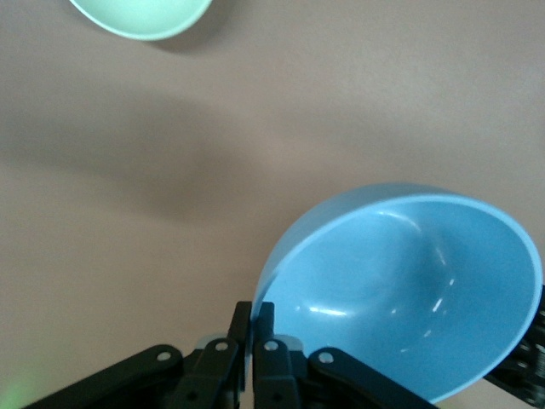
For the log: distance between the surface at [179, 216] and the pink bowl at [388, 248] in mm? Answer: Pink bowl not found.
Based on this photo, what's the distance between the surface at [315, 161] and the surface at [255, 363] in mm? Answer: 311 millimeters.
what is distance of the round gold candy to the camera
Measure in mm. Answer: No round gold candy in this image.
Work out how far the surface at [277, 209] is from the camera's viewpoint. Measure in mm. Answer: 416 millimeters.
Does the photo show a paler mint bowl? (yes/no) Answer: Yes.
